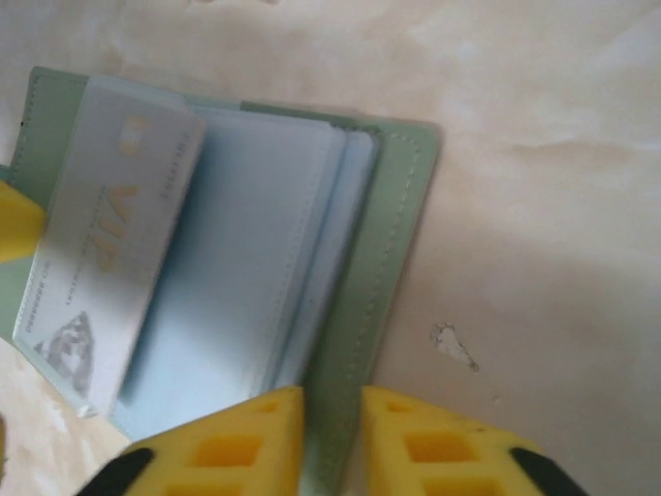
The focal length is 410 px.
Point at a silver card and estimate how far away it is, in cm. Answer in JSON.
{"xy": [108, 248], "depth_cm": 11.7}
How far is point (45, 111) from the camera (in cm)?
15.2
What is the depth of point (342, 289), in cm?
10.1
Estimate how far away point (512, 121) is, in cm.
8.7
